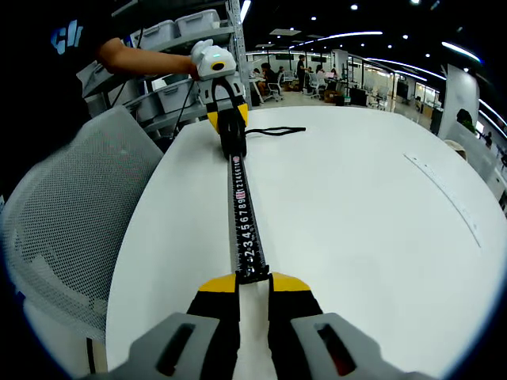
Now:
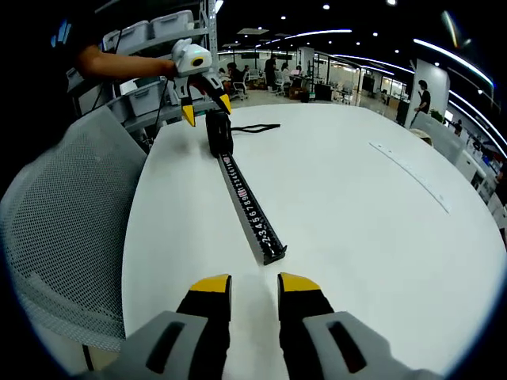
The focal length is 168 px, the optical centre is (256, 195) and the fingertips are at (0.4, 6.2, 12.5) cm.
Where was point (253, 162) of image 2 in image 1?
[273, 165]
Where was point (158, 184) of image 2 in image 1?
[169, 183]
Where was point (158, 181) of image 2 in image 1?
[169, 181]
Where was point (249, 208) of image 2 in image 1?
[243, 213]
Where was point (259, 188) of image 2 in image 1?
[272, 193]
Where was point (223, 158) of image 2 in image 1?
[232, 158]
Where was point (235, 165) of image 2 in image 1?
[242, 166]
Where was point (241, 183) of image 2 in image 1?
[242, 184]
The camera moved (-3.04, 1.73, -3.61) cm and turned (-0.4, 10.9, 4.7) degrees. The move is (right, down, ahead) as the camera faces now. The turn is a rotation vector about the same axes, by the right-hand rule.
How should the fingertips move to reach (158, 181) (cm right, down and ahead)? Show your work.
Same point in image 1: (169, 181)
Lens distortion: large, but it mostly cancels out here
Without the rotation = (169, 181) rotated by (0.4, -10.9, -4.7) degrees = (122, 187)
Shift in x = 122 − 158 = -36 px
Pixels from centre = 122 − 256 = -134 px
Depth = (focal length × move right − pixels from centre × move ahead) / shift = (168 × (-3.04) − (-134) × (-3.61)) / (-36) = (-510.72 − 483.74) / (-36) = -994.46 / (-36) = 27.6 cm
Right of the camera ≈ -18.5 cm
Down from the camera ≈ -2.6 cm
Offset = (right, down, depth) − fingertips = (-18.5, -2.6, 27.6) − (0.4, 6.2, 12.5) = (-18.9, -8.8, 15.1) cm
Would closing now pinch that exact spot? no
